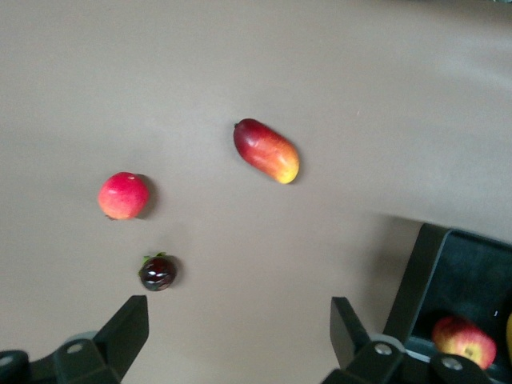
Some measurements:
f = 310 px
Seen from the camera, which direction should I sweep my arm to get from the oblong red-and-yellow fruit near (260, 146) over to the round pinkish-red fruit near (123, 195): left or right?
Left
Poking the round pinkish-red fruit near (123, 195) so it moves toward the image's vertical centre line: left or right side?
Left
